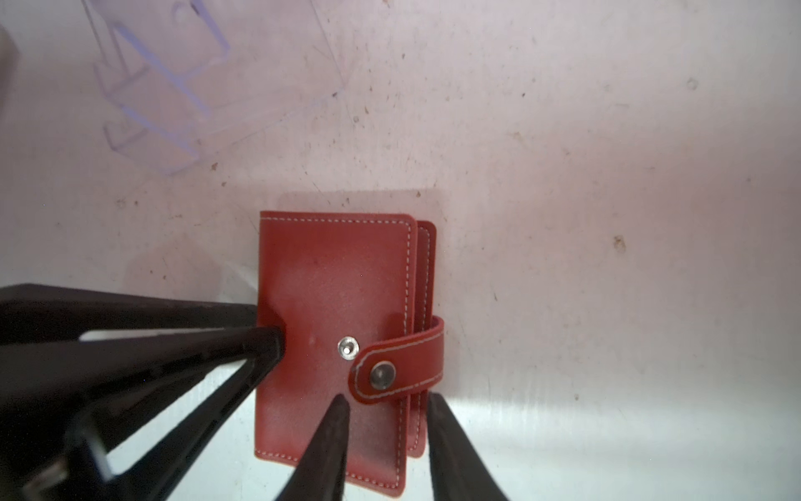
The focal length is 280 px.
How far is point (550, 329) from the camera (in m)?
0.129
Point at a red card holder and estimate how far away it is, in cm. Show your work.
Pixel: (334, 304)
Endpoints: (284, 353), (443, 356)
Apparent size = √((443 − 284)² + (356 − 353)²) = 159 px
Real size ≈ 6.9 cm
Depth = focal length × real size ÷ apparent size = 280 × 6.9 ÷ 159 = 12.2 cm
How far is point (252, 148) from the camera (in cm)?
13.9
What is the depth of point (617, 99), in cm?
12.3
